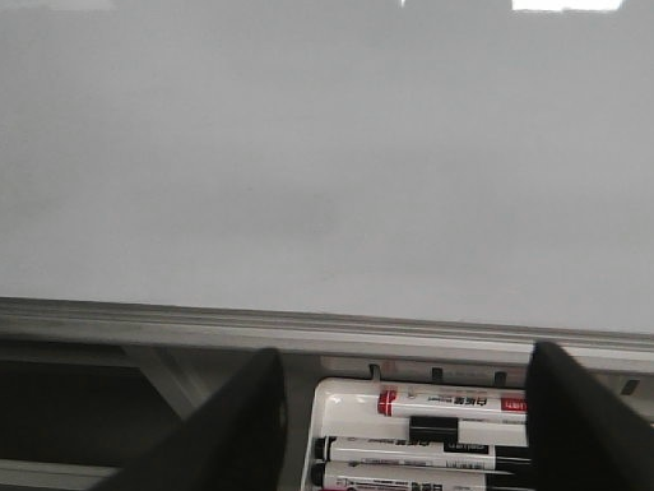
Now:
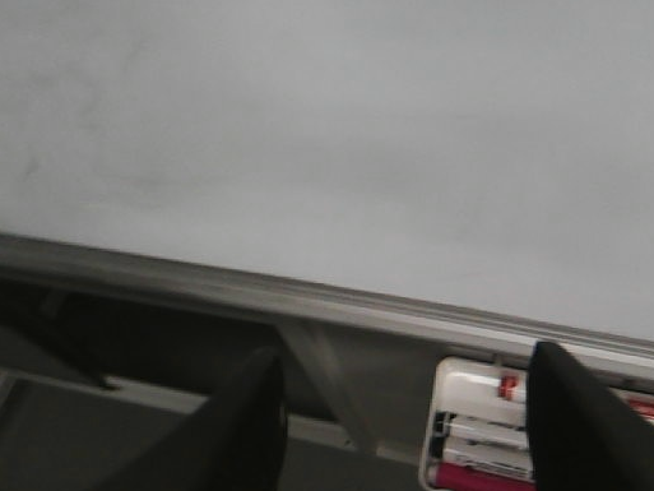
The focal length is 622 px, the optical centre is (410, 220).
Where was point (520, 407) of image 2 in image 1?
[399, 421]
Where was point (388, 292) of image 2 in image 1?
[243, 309]
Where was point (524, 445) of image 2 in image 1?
[407, 459]
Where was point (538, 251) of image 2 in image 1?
[388, 252]
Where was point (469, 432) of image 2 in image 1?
[350, 454]
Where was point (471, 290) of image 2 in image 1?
[327, 297]
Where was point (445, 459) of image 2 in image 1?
[326, 485]
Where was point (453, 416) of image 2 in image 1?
[332, 439]
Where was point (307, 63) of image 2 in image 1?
[137, 75]
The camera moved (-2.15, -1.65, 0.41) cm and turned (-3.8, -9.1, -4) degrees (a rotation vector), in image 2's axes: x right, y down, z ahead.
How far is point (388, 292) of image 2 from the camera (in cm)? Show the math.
Same point in image 1: (243, 309)
Lens distortion: small
With the camera's turn undone = (243, 309) rotated by (3.8, 9.1, 4) degrees = (342, 257)
Disparity in x = 342 - 388 = -46 px
Pixels from centre = 342 - 410 = -68 px
Depth = (focal length * move right - pixels from centre * move ahead) / disparity = (622 * (-2.15) - (-68) * 0.41) / (-46) = (-1337.3 - (-27.88)) / (-46) = -1309.42 / (-46) = 28.5 cm
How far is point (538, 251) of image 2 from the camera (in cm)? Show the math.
Same point in image 1: (388, 252)
Lens distortion: small
With the camera's turn undone = (388, 252) rotated by (3.8, 9.1, 4) degrees = (486, 213)
Disparity in x = 486 - 538 = -52 px
Pixels from centre = 486 - 410 = 76 px
Depth = (focal length * move right - pixels from centre * move ahead) / disparity = (622 * (-2.15) - 76 * 0.41) / (-52) = (-1337.3 - 31.16) / (-52) = -1368.46 / (-52) = 26.3 cm
